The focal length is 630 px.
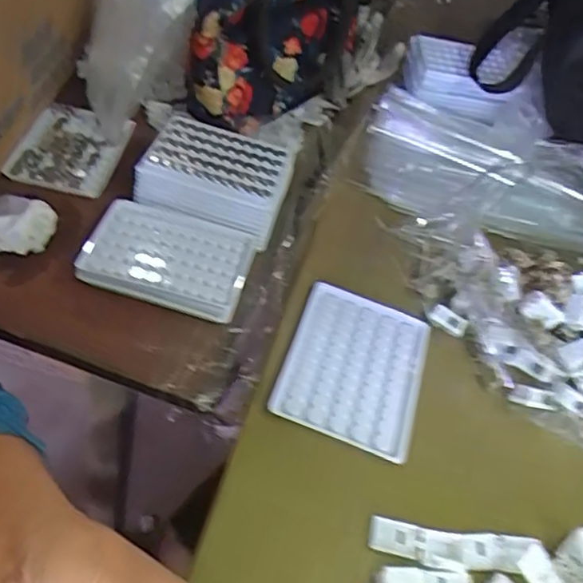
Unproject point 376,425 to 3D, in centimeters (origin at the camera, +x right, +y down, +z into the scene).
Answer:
(5.8, 9.1, 43.8)

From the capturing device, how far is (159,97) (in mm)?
690

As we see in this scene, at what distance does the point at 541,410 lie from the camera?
1.517 ft

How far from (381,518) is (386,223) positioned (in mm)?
267

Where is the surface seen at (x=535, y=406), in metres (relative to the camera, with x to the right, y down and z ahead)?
(0.174, 0.082, 0.464)

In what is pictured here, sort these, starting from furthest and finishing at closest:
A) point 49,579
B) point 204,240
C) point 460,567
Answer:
1. point 204,240
2. point 460,567
3. point 49,579

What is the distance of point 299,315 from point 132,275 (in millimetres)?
138

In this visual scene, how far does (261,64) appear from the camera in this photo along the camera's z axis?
0.641 m

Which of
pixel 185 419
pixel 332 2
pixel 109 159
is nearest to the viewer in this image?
pixel 109 159

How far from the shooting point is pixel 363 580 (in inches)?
14.61

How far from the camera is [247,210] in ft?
1.810

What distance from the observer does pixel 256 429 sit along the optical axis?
41.8 cm

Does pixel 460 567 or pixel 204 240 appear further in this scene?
pixel 204 240

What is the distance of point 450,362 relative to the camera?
1.627ft

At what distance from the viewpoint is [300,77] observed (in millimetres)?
669

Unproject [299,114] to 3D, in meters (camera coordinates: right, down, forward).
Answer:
(0.009, -0.199, 0.703)

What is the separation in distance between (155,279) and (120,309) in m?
0.038

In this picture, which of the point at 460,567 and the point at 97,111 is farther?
the point at 97,111

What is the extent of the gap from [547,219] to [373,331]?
28.4 centimetres

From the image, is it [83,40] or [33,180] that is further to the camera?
[83,40]

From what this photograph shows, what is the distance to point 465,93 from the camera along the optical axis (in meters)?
0.708

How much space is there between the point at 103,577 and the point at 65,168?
43.3 centimetres

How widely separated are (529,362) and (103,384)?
0.396 m
